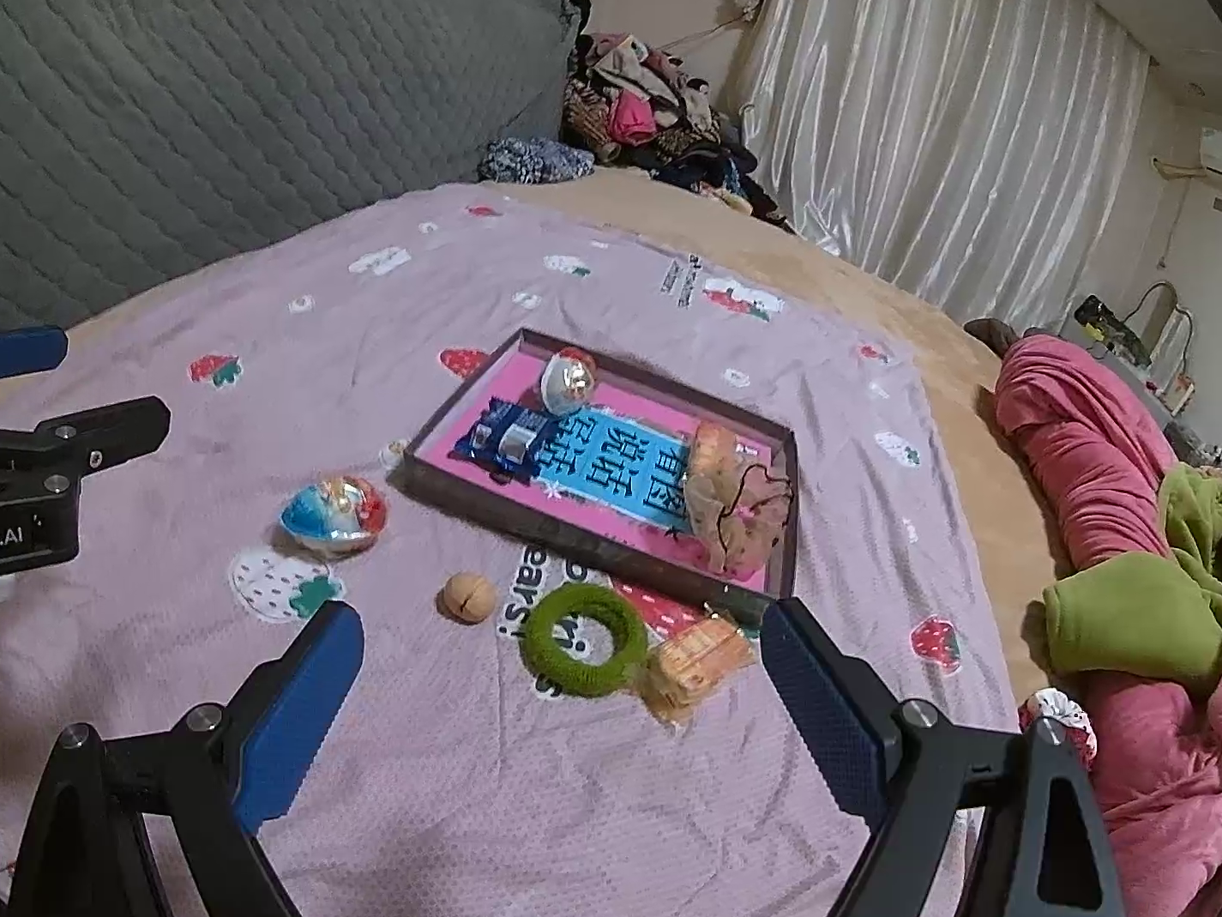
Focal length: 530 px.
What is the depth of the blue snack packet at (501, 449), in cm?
45.0
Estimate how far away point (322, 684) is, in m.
0.09
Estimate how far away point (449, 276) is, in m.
0.65
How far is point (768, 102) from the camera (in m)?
1.97
